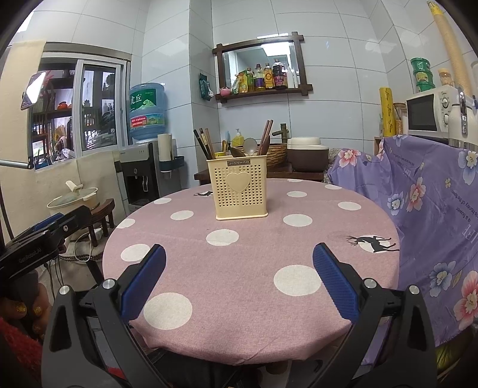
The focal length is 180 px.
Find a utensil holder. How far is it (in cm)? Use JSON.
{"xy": [238, 179], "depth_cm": 42.9}
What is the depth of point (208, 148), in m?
0.45
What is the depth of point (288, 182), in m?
0.76
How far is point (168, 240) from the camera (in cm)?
37.7
